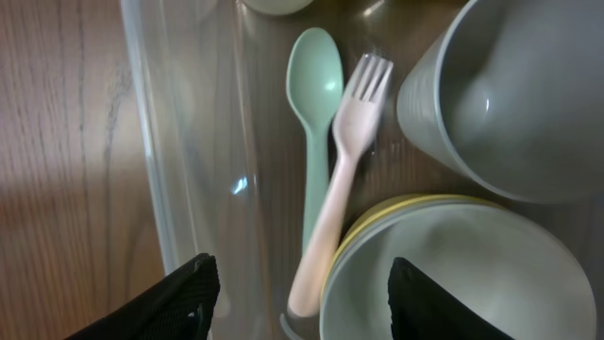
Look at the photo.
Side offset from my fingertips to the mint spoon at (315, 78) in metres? Probably 0.009 metres to the right.
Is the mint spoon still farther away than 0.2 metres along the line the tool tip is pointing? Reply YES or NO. NO
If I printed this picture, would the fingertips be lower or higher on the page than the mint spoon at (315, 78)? The fingertips are lower in the picture.
